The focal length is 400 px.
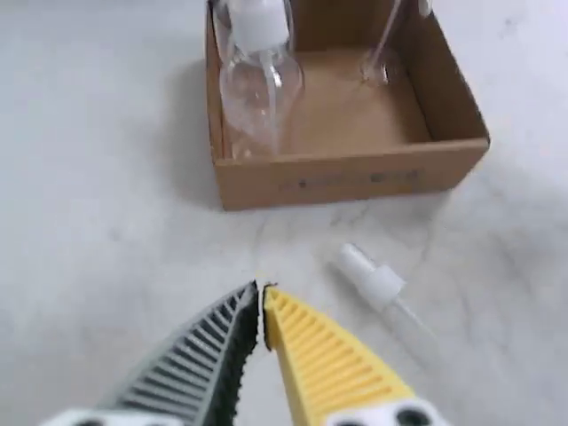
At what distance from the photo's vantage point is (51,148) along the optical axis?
271 millimetres

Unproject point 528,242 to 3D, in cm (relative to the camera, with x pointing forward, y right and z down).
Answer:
(25.0, 15.1, 1.8)

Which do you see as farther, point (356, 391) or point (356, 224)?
point (356, 224)

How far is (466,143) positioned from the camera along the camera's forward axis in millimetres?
227

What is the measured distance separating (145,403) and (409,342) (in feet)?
0.570

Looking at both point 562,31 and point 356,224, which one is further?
point 562,31

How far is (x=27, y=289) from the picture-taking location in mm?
227

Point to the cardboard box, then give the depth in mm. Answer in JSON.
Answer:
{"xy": [346, 177], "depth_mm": 237}

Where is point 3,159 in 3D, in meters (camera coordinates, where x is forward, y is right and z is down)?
(0.266, -0.186, -0.036)

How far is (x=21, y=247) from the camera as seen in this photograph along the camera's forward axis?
23.8 cm

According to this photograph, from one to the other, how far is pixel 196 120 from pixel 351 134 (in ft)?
0.361

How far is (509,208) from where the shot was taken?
0.855 ft

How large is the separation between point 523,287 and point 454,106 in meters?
0.118

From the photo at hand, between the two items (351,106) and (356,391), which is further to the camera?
(351,106)

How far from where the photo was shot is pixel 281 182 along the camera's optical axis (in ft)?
0.760

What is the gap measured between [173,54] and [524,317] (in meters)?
0.302

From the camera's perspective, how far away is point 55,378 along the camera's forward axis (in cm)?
20.6

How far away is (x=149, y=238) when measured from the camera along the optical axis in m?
0.243
